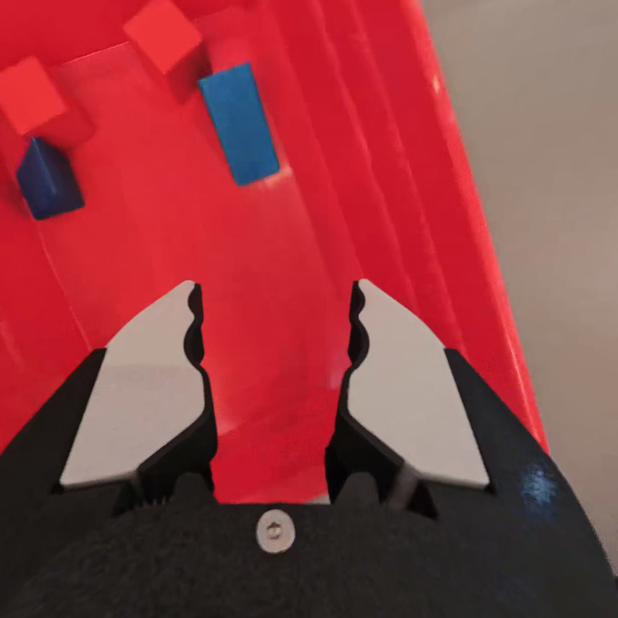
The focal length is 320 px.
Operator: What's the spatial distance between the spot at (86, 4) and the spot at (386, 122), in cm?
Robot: 16.6 cm.
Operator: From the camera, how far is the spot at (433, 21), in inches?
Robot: 8.5 in.
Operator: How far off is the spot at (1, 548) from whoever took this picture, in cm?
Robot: 4.6 cm.
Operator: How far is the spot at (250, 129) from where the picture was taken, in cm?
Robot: 18.6 cm.
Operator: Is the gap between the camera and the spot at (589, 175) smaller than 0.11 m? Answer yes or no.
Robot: No.
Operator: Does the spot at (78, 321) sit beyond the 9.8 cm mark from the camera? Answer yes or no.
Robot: Yes.
